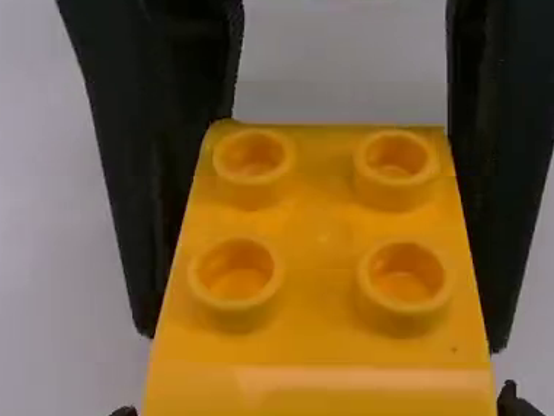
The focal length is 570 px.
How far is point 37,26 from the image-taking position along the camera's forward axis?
21.0cm

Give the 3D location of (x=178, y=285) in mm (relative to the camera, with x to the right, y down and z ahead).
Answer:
(-11, 9, 63)

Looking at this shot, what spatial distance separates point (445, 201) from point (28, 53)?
0.571 ft

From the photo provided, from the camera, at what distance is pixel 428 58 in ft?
0.62

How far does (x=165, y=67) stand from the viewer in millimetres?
76

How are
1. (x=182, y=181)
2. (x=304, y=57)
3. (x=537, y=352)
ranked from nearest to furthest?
(x=182, y=181), (x=537, y=352), (x=304, y=57)

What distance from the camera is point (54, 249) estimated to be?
0.14m

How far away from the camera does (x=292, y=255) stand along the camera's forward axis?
0.210ft

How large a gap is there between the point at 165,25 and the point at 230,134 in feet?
0.05

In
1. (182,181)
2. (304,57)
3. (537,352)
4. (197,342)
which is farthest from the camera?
(304,57)

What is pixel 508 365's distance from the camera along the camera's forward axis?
4.39 inches

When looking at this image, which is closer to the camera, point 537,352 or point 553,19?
point 553,19

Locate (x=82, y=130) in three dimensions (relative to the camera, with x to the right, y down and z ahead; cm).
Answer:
(-5.6, -2.2, 16.9)

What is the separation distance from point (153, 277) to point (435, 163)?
0.145 feet

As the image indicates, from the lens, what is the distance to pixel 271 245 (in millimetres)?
60

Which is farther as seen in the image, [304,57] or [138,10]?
[304,57]

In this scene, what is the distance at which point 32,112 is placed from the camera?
0.18 meters

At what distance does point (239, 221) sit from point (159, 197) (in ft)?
0.06

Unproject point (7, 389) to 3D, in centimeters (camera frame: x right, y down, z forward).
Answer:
(-5.3, 3.6, 11.5)

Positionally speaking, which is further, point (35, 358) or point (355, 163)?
point (35, 358)

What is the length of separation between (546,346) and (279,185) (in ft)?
0.26

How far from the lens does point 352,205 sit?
69 millimetres
